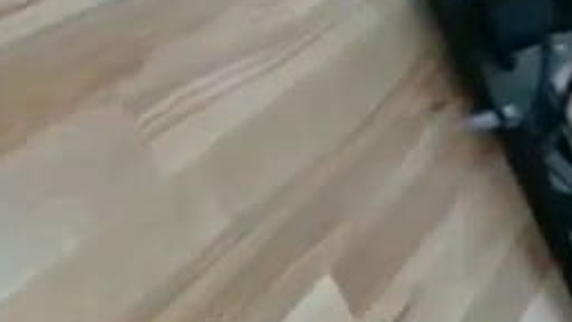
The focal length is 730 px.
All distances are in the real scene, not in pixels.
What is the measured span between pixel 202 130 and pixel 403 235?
149mm

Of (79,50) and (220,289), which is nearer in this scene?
(79,50)

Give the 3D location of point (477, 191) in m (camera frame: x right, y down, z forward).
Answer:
(0.126, 0.021, 0.489)

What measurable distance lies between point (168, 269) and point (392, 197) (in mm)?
164

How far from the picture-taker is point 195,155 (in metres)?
0.329

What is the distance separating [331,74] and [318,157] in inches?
2.03

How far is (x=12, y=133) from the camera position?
27.0cm

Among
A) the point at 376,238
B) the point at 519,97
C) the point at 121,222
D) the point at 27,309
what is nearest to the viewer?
the point at 27,309

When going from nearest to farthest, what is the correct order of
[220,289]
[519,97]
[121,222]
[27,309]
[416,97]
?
[27,309] → [121,222] → [220,289] → [416,97] → [519,97]

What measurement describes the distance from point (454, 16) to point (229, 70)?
19.2cm

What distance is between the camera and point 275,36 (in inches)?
15.12

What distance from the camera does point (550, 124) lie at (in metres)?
0.519

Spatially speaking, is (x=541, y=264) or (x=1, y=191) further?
(x=541, y=264)

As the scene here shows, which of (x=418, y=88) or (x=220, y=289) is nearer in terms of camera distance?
(x=220, y=289)

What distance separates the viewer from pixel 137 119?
31.2cm

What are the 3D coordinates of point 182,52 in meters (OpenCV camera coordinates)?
(-0.048, -0.049, 0.338)

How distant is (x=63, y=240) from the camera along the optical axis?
0.274 metres

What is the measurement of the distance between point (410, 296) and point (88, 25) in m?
0.231

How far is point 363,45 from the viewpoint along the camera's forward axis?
436 millimetres

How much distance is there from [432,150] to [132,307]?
0.240 meters

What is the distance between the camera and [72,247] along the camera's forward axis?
27.6cm

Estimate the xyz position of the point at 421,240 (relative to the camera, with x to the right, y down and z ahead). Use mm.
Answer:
(80, 48, 433)

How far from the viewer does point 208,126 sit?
0.339 meters
